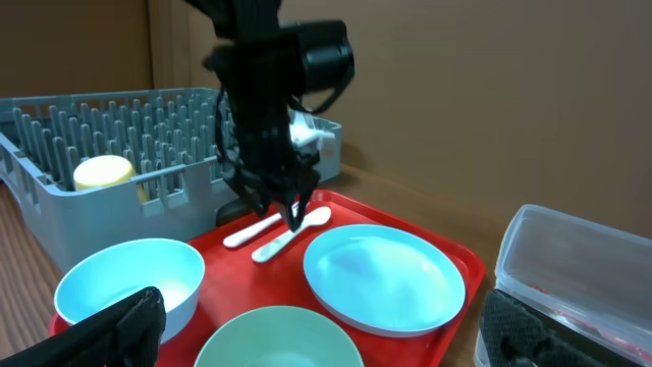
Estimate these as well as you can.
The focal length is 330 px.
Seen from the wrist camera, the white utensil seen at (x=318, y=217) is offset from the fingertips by 9 millimetres left.
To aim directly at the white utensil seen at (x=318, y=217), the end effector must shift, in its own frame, down.
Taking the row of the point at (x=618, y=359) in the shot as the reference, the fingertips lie above it.
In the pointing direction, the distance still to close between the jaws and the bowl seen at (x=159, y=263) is 205 millimetres.
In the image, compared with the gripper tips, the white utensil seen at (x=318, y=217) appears higher.
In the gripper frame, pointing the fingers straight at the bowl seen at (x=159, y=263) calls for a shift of 173 millimetres left and 149 millimetres down.
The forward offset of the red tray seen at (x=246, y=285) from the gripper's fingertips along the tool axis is 211 millimetres.
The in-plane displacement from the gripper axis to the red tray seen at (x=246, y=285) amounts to 86 millimetres left and 184 millimetres down.
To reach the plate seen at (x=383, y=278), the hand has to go right.
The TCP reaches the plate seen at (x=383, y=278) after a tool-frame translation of 70 millimetres right, 195 millimetres down and 238 millimetres forward.
